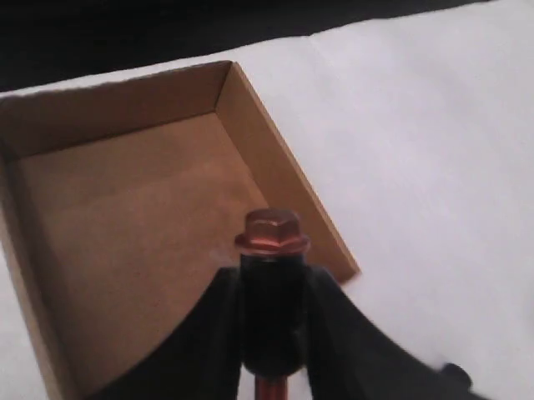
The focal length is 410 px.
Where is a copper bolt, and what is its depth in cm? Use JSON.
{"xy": [271, 233], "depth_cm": 10.2}
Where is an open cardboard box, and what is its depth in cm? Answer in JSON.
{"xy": [125, 225], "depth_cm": 21.6}
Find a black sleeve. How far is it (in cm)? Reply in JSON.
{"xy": [271, 308], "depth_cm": 10.3}
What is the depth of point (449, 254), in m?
0.272
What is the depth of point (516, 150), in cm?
33.4
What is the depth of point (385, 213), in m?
0.270
